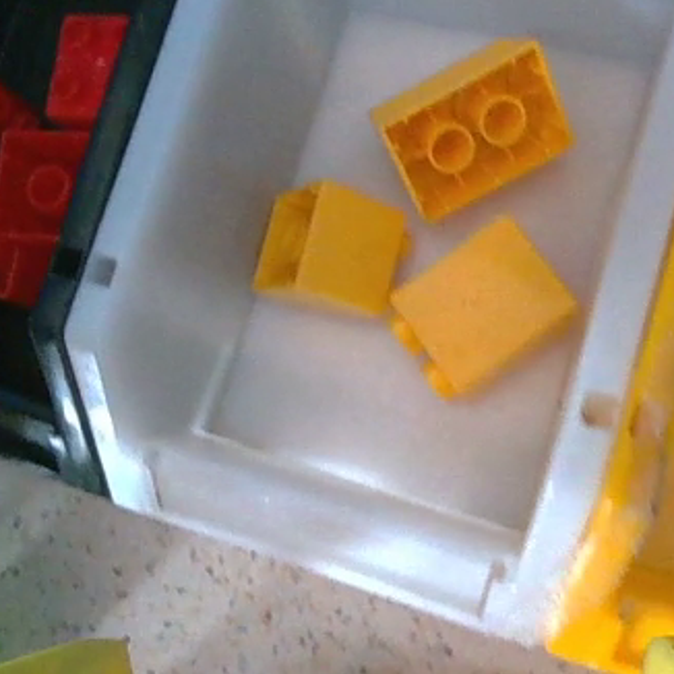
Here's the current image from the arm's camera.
- Let's figure out how wide the large yellow-orange plastic brick seen at <335, 242> is. (Unit: cm) A rough figure will do.
- About 4 centimeters.
- How wide is the yellow-orange lego seen at <482, 123> where the fingers would close on it, in cm? A rough figure will do.
- About 5 centimeters.
- Estimate how far the yellow-orange lego seen at <482, 123> lies from the large yellow-orange plastic brick seen at <335, 242> in the physical scene. (Unit: cm) A rough figure will do.
- About 5 centimeters.
